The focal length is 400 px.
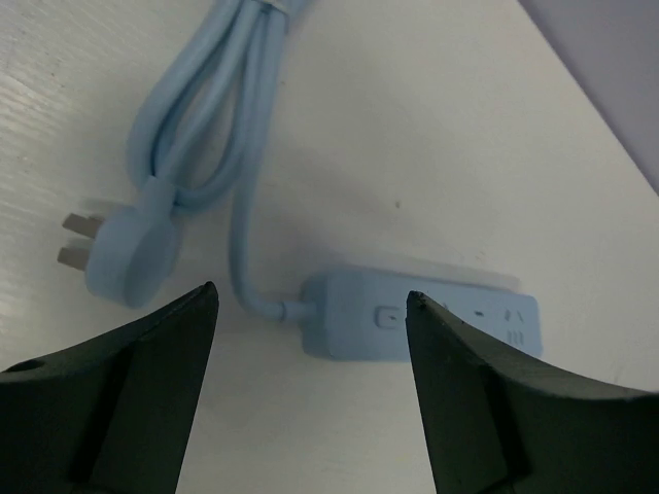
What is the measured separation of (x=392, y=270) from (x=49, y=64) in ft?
0.59

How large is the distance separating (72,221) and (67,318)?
0.134ft

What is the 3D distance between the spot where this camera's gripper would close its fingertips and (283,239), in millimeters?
54

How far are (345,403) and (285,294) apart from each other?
8.6 cm

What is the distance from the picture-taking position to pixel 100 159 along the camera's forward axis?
0.15 meters

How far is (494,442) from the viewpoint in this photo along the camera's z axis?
0.234ft

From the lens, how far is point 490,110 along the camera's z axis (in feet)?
0.79

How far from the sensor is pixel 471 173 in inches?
9.63

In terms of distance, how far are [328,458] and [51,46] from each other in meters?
0.24

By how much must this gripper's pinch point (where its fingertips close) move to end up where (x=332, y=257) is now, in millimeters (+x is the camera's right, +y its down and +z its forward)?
(8, -13, 62)

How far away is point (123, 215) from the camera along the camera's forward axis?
0.446ft

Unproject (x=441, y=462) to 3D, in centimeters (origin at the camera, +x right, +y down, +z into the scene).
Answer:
(2.9, 5.5, 10.4)

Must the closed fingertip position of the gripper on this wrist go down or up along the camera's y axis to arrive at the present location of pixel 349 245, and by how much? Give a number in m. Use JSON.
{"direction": "up", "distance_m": 0.020}

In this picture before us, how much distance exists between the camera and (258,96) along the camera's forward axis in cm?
14.6

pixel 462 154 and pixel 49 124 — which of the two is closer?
pixel 49 124

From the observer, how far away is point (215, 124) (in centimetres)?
16.3

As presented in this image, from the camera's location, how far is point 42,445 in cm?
6.0

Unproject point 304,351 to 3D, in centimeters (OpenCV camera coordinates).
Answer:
(-1.3, 5.5, 21.8)

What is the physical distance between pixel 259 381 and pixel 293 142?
4.81 inches

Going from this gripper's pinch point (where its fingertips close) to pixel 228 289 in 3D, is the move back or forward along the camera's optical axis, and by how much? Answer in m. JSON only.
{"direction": "forward", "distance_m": 0.040}

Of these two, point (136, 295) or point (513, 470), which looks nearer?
point (513, 470)

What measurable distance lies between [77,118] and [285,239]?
97mm

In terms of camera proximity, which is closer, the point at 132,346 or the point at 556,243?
the point at 132,346

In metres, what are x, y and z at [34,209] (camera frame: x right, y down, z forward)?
(-0.107, -0.015, 0.145)

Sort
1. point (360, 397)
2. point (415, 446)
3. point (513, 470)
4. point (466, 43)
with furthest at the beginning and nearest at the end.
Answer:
1. point (415, 446)
2. point (360, 397)
3. point (466, 43)
4. point (513, 470)

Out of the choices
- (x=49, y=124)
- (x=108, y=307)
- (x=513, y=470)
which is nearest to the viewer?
(x=513, y=470)

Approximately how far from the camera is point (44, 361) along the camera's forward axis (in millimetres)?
78
